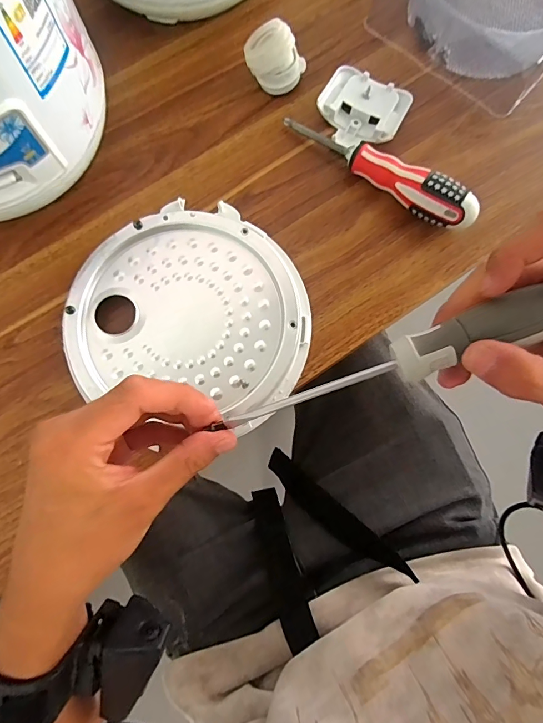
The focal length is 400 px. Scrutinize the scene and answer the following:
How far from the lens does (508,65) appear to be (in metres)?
0.346

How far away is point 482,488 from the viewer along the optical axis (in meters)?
0.468

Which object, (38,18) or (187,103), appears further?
(187,103)

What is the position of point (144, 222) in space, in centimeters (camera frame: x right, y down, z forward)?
(-10.6, -11.6, 33.7)

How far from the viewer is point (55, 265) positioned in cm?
35.1

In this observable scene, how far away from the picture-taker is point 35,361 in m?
0.336

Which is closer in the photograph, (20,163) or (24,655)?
(24,655)

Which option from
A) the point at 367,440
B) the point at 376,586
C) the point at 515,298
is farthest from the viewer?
the point at 367,440

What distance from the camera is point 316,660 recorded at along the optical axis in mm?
329

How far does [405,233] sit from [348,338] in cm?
10.9

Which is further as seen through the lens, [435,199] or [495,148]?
[495,148]

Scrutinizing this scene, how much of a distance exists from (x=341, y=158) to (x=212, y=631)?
1.625ft

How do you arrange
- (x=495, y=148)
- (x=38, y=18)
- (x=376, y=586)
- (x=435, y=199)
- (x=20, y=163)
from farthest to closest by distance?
1. (x=376, y=586)
2. (x=495, y=148)
3. (x=435, y=199)
4. (x=20, y=163)
5. (x=38, y=18)

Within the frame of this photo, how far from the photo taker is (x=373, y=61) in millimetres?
396

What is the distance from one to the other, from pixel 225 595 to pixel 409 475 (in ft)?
0.800

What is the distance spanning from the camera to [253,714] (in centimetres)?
37.1

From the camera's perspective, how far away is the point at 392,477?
1.512ft

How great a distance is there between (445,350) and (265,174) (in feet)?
0.850

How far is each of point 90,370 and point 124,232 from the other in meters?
0.117

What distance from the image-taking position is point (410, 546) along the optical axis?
444 millimetres

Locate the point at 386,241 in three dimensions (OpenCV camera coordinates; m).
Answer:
(0.100, -0.105, 0.354)

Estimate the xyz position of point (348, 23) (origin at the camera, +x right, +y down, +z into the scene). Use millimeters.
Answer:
(78, -339, 405)

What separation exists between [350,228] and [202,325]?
0.511 feet
